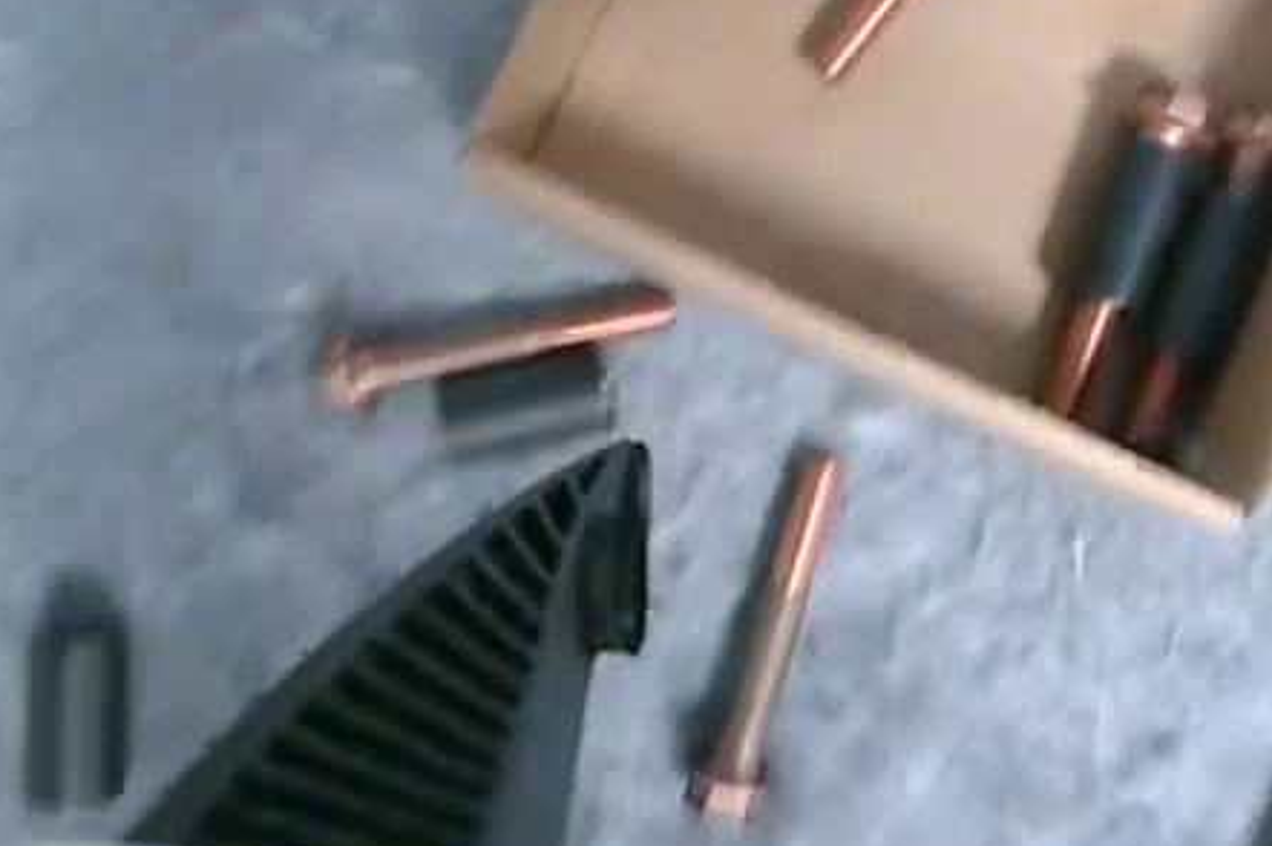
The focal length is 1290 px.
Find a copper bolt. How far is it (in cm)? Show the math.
Location: (726, 789)
Edges: (718, 816), (809, 453)
Size in pixels = sqrt((809 - 718)^2 + (816 - 453)^2) = 374 px
Physical size ≈ 7.3 cm
Distance from the camera = focal length * physical size / size in pixels = 1290 * 7.3 / 374 = 25.2 cm
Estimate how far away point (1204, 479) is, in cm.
25.1
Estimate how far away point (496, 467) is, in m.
0.28
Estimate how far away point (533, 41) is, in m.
0.25
